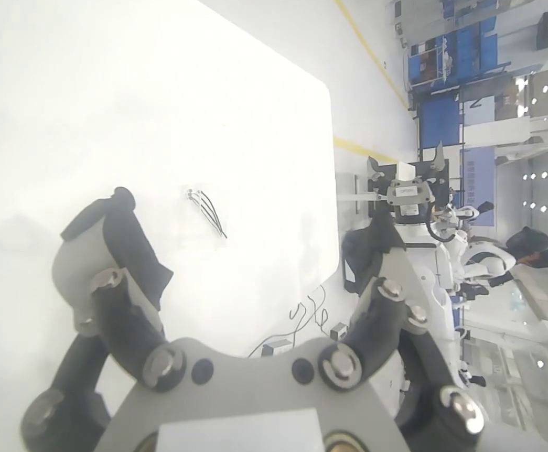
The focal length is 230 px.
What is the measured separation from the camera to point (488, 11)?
3898 mm

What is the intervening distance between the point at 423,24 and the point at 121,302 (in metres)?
6.060

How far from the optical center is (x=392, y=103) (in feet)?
14.037

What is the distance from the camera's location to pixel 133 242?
0.316ft

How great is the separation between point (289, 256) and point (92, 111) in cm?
45.7

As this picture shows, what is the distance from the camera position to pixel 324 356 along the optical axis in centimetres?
6.5

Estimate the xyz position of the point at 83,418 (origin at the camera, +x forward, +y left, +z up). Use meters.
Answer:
(0.066, 0.052, -0.052)

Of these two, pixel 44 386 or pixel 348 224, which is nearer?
pixel 44 386

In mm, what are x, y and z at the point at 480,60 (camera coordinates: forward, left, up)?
(4410, -3873, 3150)

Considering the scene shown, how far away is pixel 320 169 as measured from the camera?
2.299ft

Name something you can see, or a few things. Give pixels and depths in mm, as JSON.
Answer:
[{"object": "table", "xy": [94, 60], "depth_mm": 233}]

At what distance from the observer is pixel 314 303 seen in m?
2.192

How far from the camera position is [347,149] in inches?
106.43

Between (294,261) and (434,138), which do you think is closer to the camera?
(294,261)

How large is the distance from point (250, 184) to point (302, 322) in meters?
1.814

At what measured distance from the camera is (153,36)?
0.282m

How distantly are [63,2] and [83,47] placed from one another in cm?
4.2

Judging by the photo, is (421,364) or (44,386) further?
(44,386)
